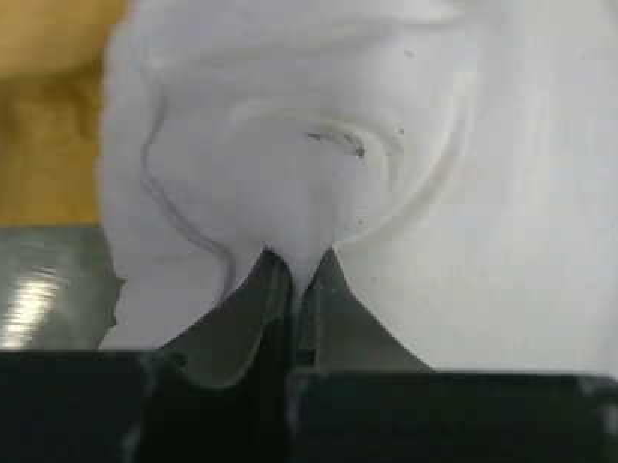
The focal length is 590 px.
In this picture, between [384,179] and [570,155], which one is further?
[570,155]

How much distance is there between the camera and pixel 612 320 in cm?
17.8

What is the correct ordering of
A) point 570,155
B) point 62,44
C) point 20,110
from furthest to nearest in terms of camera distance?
point 20,110 → point 62,44 → point 570,155

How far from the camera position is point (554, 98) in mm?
160

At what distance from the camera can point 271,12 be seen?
0.147 meters

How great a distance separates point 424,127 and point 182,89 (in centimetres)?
6.3

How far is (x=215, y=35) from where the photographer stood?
5.97 inches

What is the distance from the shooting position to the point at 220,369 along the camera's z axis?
0.074 meters

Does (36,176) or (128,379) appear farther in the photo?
(36,176)

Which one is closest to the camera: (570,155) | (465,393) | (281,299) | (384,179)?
(465,393)

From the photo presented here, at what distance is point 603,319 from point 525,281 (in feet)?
0.117

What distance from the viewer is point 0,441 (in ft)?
0.105

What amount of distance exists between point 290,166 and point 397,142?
2.7cm

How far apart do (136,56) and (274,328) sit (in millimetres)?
101

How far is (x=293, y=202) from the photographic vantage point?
133mm

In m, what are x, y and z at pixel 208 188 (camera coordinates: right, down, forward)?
(-0.024, -0.010, 0.142)

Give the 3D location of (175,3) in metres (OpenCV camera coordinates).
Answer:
(-0.037, -0.063, 0.159)

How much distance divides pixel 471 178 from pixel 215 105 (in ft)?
0.222

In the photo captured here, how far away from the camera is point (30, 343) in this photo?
1.060ft

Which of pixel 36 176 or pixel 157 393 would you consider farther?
pixel 36 176

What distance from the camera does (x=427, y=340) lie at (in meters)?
0.150

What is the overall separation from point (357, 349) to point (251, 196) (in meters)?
0.063

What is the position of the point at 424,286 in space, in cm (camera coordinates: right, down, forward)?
(2.9, 1.4, 14.8)
